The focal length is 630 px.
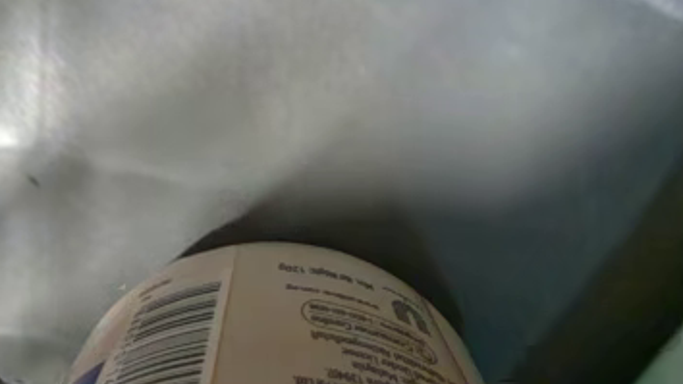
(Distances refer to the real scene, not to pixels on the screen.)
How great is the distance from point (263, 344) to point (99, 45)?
0.05 m

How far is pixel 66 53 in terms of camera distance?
9.1cm

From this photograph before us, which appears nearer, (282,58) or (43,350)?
(282,58)

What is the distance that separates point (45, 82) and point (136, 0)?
0.02 metres

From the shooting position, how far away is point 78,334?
0.11m

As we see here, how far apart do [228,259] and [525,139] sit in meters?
0.05

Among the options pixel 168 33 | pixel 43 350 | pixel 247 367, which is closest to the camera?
pixel 247 367

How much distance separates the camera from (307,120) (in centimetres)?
9.3

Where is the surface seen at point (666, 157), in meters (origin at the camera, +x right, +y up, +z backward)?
(0.044, 0.005, -0.093)

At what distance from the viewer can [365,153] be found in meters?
0.10

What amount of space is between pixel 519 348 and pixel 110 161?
72mm

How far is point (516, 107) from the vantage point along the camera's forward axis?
0.09 m

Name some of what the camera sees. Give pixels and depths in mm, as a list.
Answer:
- cream round bottle [296, 369]: 70 mm
- barcode [157, 363]: 71 mm

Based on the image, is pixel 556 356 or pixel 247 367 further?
pixel 556 356

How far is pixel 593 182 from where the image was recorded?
95mm

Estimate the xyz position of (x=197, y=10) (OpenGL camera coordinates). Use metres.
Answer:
(-0.021, 0.026, -0.088)

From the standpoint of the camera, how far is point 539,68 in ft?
0.29

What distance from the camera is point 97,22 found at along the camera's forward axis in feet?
0.29
